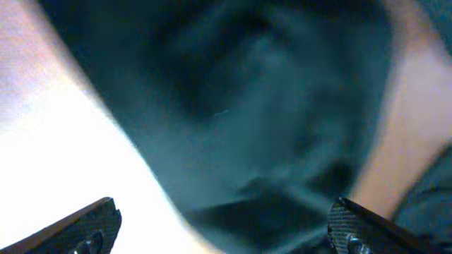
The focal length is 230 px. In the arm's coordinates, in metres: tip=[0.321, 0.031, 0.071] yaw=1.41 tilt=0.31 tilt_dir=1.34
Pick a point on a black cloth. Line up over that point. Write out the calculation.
Black cloth: pixel (239, 82)
Spot straight below the gripper: (190, 128)
Offset right in the image ≈ 0.036 m
Offset up in the image ≈ 0.030 m
Image right, in the arm's axes = (cos(yaw), sin(yaw)) = (cos(1.41), sin(1.41)) = (0.160, 0.987)
Image up, in the arm's axes = (-sin(yaw), cos(yaw)) = (-0.987, 0.160)
Move = offset right × image right + offset up × image up = 0.036 × (0.160, 0.987) + 0.030 × (-0.987, 0.160) = (-0.024, 0.040) m
New position = tip + move = (0.321, 0.031) + (-0.024, 0.040) = (0.297, 0.071) m
Distance to move = √((-0.024)² + 0.040²) = 0.047 m
Lined up before the move (within 0.02 m)? 0.047 ≥ 0.02, so no
